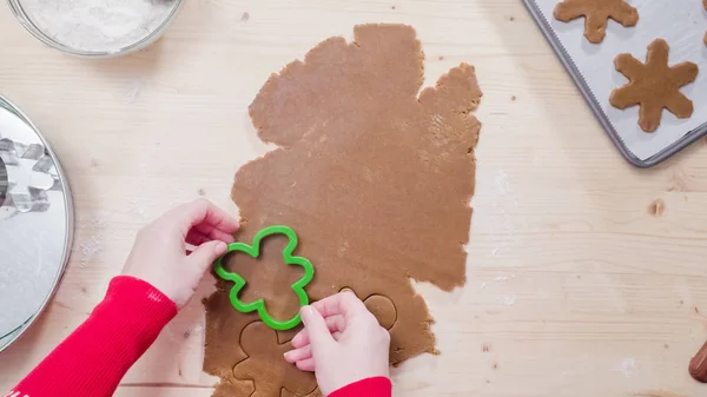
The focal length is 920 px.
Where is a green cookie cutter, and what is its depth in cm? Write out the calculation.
Location: (288, 262)
Opposite edges: (259, 231), (278, 330)
Span in the image = √((278 − 259)² + (330 − 231)²) = 101 px
Physical span ≈ 9.0 cm
Distance from the camera = focal length × physical span / span in the image = 920 × 9.0 / 101 = 82.0 cm
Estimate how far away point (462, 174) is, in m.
0.84
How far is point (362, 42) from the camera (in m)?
0.85
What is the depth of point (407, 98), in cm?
84.4
